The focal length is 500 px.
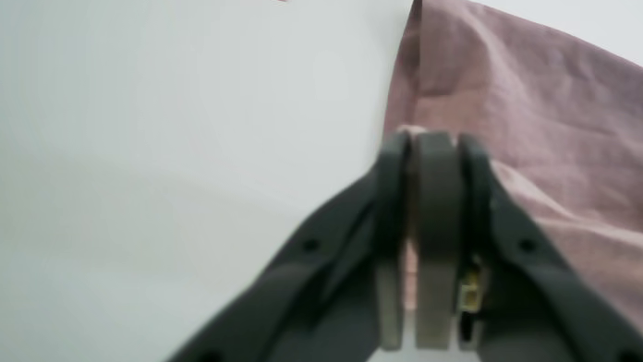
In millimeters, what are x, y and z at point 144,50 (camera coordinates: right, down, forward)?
(-82, -63, 266)

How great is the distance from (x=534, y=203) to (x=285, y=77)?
136 mm

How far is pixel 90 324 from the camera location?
0.229 meters

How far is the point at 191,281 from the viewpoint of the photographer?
0.233 metres

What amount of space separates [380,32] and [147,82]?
0.116 metres

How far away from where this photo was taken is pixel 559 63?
23.3 centimetres

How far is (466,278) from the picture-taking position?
94 millimetres

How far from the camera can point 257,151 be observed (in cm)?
24.9

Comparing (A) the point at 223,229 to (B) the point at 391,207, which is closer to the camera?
(B) the point at 391,207

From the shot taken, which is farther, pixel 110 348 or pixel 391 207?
pixel 110 348

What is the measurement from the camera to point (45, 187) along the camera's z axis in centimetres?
24.8

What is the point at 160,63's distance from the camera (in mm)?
264

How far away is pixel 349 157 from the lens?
247 millimetres

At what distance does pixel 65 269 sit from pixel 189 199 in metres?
0.056

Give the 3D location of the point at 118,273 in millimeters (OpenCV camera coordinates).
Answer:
(-84, 40, 235)

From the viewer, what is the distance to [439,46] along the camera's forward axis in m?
0.238

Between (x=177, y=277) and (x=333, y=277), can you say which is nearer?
(x=333, y=277)

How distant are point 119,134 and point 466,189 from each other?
0.199m

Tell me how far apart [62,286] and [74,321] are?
0.63 inches

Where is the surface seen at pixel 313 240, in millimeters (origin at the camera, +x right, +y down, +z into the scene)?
(-1, 10, 87)

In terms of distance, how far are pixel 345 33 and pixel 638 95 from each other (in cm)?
15.4
